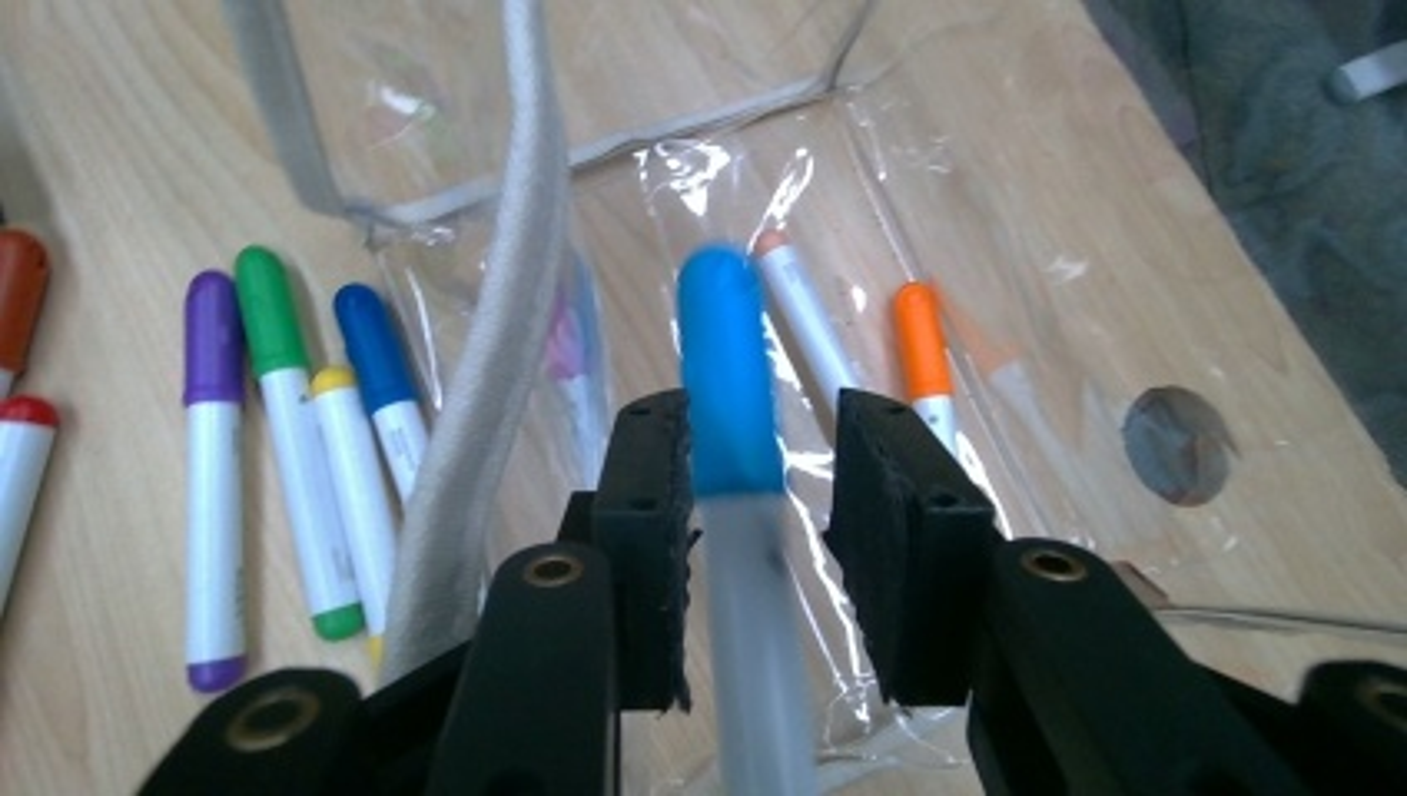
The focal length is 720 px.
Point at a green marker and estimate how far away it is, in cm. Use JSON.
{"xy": [260, 283], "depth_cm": 23.9}
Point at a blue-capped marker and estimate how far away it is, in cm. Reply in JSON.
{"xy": [363, 320], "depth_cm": 24.2}
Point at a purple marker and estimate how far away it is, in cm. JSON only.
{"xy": [214, 306], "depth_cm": 23.7}
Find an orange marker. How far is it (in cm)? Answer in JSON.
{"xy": [917, 300], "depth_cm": 27.8}
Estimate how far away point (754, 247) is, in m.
0.286
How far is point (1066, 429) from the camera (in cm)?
29.0
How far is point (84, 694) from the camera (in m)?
0.219
